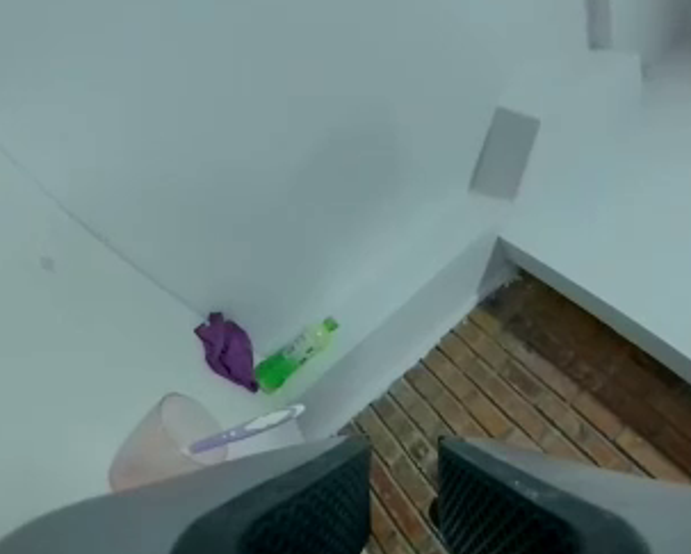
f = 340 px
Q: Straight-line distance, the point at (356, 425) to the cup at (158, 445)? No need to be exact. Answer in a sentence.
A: The distance from the point at (356, 425) to the cup at (158, 445) is 64cm.
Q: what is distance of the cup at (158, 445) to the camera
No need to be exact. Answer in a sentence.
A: In camera coordinates, the cup at (158, 445) has a depth of 26cm.
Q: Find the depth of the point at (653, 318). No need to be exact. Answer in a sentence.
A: The point at (653, 318) is at a depth of 50cm.
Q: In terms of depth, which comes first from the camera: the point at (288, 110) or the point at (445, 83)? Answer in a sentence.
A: The nearer to the camera, of the point at (288, 110) and the point at (445, 83), is the point at (288, 110).
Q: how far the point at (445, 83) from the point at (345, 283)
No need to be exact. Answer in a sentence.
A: The Euclidean distance from the point at (445, 83) to the point at (345, 283) measures 50cm.
